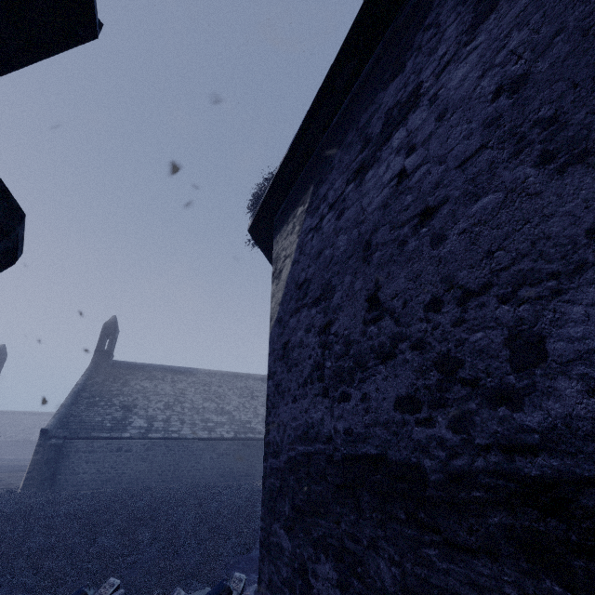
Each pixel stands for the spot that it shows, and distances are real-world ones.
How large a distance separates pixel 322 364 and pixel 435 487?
1863mm

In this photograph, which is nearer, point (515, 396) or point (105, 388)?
point (515, 396)

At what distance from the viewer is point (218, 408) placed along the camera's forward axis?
2469cm

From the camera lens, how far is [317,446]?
3.51 meters

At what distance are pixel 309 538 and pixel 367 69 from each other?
6046 millimetres

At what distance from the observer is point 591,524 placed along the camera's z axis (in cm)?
140

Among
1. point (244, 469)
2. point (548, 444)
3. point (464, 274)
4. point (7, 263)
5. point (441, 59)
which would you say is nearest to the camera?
point (548, 444)

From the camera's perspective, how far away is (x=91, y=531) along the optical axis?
8242 millimetres

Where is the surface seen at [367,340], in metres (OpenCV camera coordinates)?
(0.72, 0.44, 3.04)

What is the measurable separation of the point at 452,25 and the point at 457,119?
109cm

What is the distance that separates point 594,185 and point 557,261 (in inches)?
17.0

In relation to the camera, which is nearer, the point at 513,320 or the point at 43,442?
the point at 513,320

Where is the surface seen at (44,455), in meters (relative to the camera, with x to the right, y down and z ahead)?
(-14.76, 9.18, 17.33)

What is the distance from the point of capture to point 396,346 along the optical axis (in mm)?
2680

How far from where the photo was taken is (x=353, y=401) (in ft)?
10.1

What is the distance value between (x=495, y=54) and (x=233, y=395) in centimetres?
2797

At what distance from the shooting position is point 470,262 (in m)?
2.18

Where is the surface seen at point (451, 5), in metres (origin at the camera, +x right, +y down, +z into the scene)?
(1.48, -2.81, 2.86)

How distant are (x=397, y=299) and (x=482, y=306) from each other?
800mm

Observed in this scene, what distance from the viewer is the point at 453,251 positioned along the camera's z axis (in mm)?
2330

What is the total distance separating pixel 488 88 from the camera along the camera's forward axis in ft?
7.58

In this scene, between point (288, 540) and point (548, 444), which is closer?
point (548, 444)

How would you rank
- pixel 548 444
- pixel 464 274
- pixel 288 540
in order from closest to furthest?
pixel 548 444 < pixel 464 274 < pixel 288 540
